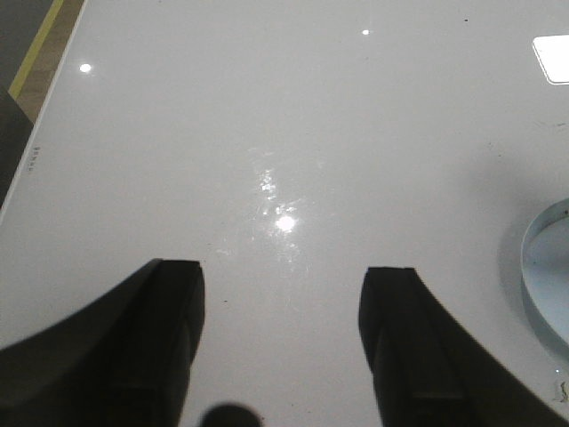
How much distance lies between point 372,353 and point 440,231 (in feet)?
1.294

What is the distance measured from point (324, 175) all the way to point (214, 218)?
0.456ft

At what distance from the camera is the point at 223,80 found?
0.630 metres

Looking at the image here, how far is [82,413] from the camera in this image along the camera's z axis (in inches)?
2.83

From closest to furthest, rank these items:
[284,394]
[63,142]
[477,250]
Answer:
1. [284,394]
2. [477,250]
3. [63,142]

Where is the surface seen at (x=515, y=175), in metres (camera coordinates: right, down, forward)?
(0.262, -0.020, 0.500)

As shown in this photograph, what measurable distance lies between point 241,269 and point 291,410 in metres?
0.144

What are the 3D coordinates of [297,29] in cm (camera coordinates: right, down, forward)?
(1.9, -25.4, 67.9)

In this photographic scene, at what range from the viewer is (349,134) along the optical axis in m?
0.555

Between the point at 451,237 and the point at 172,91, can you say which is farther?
the point at 172,91

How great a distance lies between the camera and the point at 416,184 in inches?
19.87

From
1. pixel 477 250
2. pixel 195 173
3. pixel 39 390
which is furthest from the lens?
pixel 195 173

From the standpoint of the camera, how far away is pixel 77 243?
1.645 ft

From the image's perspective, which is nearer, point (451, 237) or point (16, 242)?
point (451, 237)

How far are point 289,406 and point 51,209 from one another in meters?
0.362

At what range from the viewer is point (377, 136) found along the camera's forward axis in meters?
0.549

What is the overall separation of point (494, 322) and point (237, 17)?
1.876 ft

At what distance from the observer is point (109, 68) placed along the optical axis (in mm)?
667

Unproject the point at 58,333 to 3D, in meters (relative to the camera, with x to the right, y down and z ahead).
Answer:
(-0.041, 0.025, 0.080)

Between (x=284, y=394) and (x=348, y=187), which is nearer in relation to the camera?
(x=284, y=394)

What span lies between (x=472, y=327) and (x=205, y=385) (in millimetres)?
255

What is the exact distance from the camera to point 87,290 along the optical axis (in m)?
0.467

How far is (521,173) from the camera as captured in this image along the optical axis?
50.1 cm
